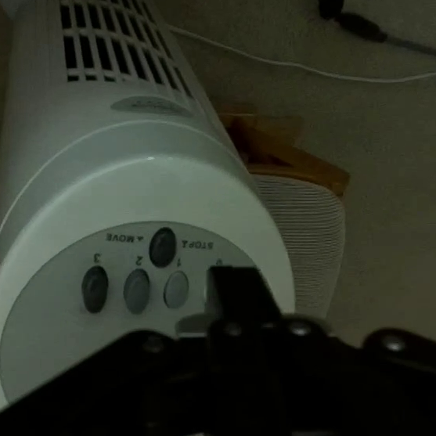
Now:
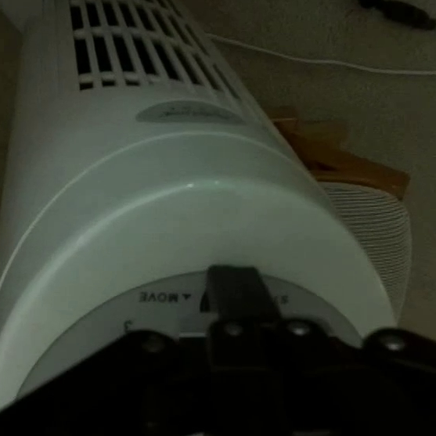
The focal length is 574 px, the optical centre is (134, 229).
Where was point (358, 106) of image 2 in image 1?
[312, 107]
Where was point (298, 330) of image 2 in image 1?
on the gripper
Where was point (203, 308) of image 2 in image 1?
moved
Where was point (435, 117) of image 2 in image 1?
[380, 121]
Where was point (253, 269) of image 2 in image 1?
moved
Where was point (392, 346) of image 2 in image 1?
on the gripper
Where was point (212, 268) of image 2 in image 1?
moved
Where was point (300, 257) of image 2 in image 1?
[239, 240]
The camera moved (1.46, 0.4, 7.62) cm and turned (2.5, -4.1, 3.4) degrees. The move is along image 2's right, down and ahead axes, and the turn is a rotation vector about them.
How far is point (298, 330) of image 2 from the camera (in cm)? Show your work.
Same point in image 1: it moves with the camera, so can't triangulate
Depth by eye ≈ 12.7 cm
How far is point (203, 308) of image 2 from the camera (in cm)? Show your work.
Same point in image 1: it moved, so can't triangulate
Depth by eye ≈ 16.5 cm
